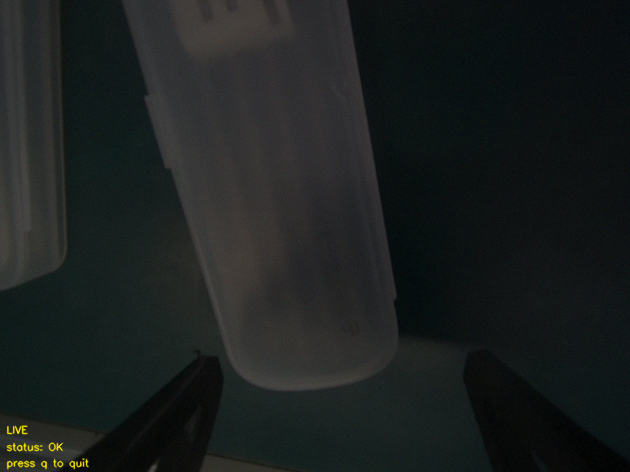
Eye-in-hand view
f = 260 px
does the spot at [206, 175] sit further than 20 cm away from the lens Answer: no
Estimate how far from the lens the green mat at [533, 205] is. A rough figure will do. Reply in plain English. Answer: About 10 cm from the camera.
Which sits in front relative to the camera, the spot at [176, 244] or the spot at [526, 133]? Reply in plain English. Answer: The spot at [526, 133] sits closer.
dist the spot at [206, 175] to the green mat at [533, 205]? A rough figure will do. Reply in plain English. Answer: That's roughly 14 cm.
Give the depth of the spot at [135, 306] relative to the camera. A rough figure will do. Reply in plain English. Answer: Maybe 14 cm.
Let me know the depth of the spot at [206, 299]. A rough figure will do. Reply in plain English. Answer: It's 14 cm away.
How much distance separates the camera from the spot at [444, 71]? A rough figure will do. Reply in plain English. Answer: About 10 cm.
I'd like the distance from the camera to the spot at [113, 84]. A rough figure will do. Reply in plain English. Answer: About 12 cm from the camera.
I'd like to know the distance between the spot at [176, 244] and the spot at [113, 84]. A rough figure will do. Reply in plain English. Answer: Roughly 7 cm.
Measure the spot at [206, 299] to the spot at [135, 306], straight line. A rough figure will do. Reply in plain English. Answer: They're about 4 cm apart.
